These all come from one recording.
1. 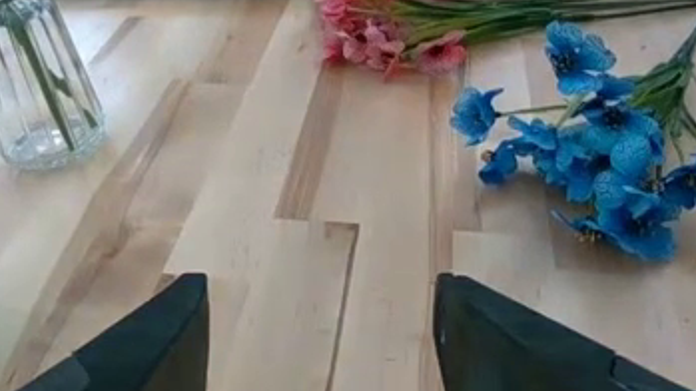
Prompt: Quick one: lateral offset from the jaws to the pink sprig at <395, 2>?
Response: Right: 7.4 centimeters

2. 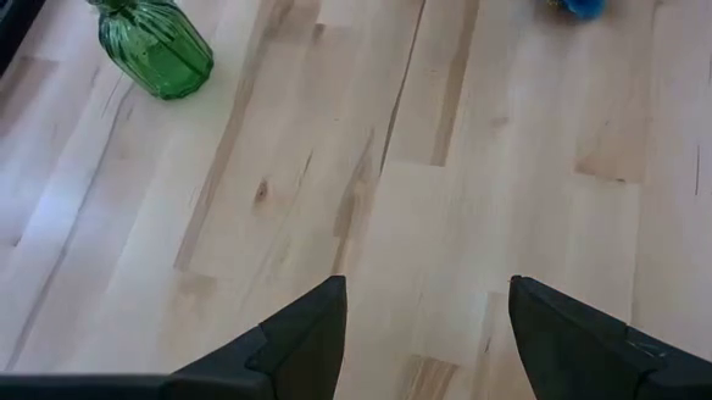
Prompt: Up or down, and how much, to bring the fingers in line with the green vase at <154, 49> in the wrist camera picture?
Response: Up: 7.7 centimeters

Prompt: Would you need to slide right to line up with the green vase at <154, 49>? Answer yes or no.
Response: No

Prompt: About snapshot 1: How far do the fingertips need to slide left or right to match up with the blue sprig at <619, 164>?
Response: Right: 13.7 centimeters

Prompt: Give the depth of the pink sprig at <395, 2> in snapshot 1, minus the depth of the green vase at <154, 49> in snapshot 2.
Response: 13.6 centimeters

